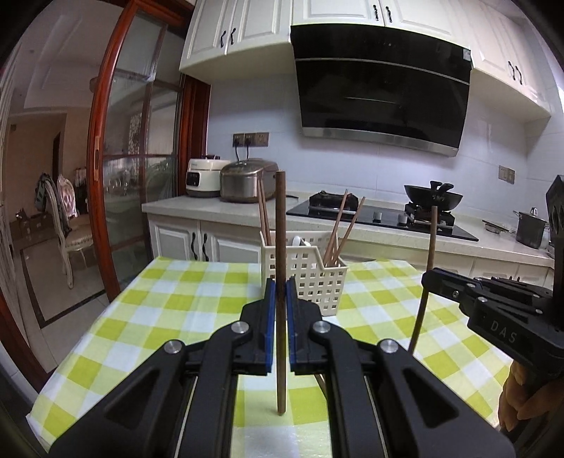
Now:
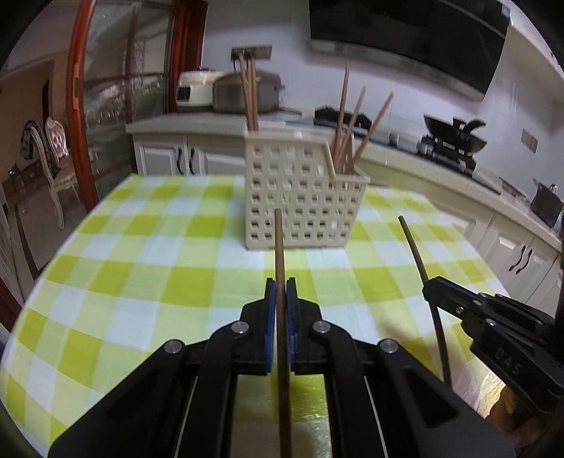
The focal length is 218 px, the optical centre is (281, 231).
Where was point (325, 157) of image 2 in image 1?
[316, 257]
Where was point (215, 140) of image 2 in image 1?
[225, 228]
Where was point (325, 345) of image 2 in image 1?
on the gripper
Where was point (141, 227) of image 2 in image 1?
[179, 304]
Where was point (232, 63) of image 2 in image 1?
[234, 149]
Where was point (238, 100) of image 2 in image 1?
[242, 191]
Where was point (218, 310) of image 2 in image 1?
hidden
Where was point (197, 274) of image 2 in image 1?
hidden
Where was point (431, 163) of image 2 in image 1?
[410, 232]
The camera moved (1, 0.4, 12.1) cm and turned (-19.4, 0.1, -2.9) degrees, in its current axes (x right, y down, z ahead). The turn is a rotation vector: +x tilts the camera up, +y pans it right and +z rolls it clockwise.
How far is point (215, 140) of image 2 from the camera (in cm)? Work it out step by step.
In image 1: (225, 228)
Lens distortion: too large to triangulate
Estimated depth ≈ 67.0 cm
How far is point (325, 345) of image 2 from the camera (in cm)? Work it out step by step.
In image 1: it moves with the camera, so can't triangulate
Estimated depth ≈ 7.2 cm
